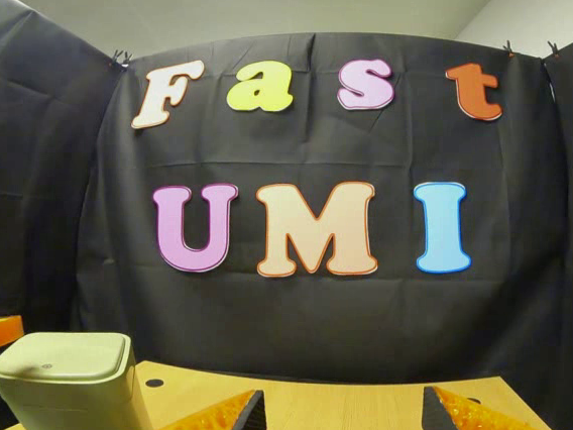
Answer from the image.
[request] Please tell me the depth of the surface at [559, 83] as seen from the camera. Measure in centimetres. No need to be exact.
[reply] Maybe 85cm.
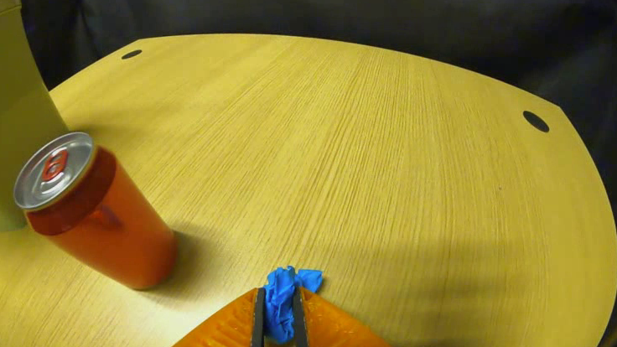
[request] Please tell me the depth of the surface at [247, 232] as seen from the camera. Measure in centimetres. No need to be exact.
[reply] Maybe 18cm.
